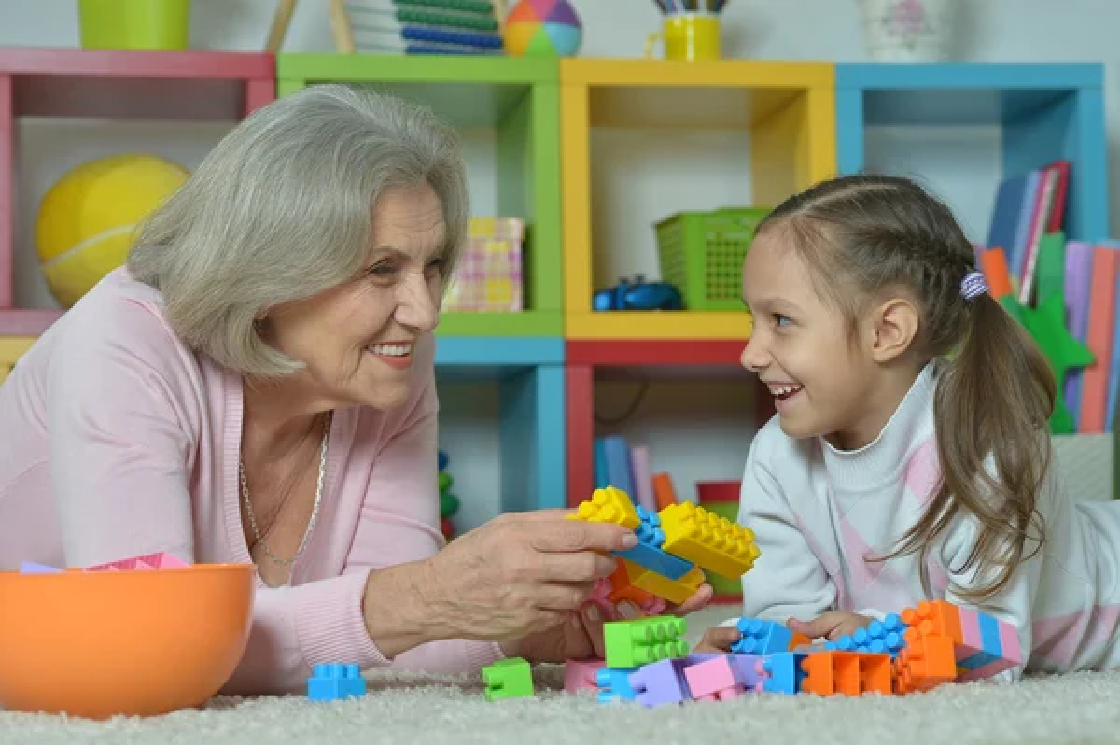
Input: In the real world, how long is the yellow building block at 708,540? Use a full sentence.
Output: Measured end to end, the yellow building block at 708,540 is approximately 0.08m.
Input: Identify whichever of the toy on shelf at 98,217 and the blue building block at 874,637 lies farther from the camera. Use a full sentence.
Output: As for the toy on shelf at 98,217 and the blue building block at 874,637, the farther away is the toy on shelf.
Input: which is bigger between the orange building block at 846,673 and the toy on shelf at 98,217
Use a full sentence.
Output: For the orange building block at 846,673 versus the toy on shelf at 98,217, the larger object is the toy on shelf.
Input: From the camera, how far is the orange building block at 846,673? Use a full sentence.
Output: The depth of the orange building block at 846,673 is 1.88m.
